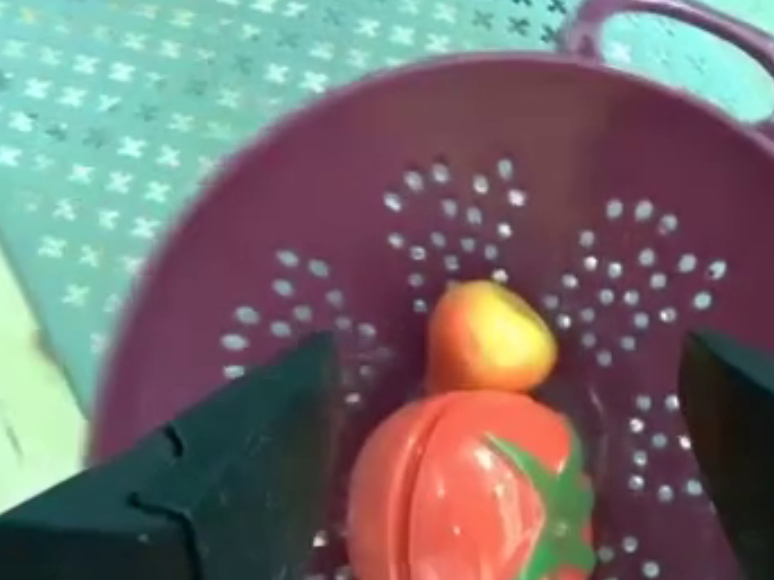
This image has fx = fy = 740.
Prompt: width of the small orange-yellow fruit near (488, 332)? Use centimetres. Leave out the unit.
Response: 3.1

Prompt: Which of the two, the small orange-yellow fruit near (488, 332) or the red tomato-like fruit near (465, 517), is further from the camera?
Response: small orange-yellow fruit

